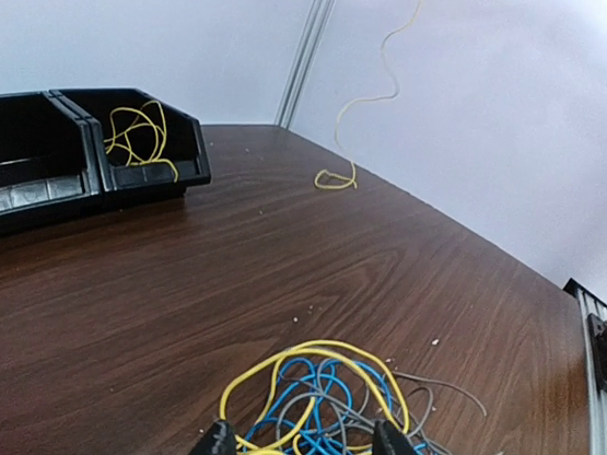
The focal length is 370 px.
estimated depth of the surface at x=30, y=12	33 centimetres
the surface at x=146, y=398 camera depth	17 centimetres
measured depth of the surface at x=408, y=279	37 centimetres
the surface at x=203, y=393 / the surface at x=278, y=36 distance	71 centimetres
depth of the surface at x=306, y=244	37 centimetres
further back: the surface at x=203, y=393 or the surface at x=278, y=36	the surface at x=278, y=36
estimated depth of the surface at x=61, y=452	12 centimetres
